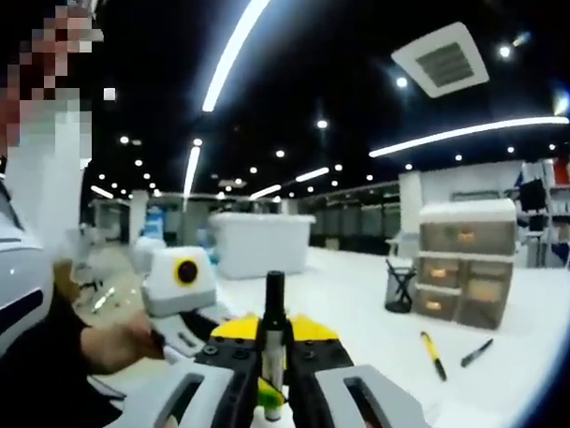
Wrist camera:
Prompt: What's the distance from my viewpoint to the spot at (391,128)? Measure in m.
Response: 3.08 m

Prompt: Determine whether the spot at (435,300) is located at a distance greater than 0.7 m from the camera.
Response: no

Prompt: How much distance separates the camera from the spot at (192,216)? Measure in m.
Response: 5.82 m

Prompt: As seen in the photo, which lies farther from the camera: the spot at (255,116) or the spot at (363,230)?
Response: the spot at (363,230)

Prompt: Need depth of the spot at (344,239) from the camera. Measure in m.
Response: 5.49 m

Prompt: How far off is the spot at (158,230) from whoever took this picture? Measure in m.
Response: 5.61 m

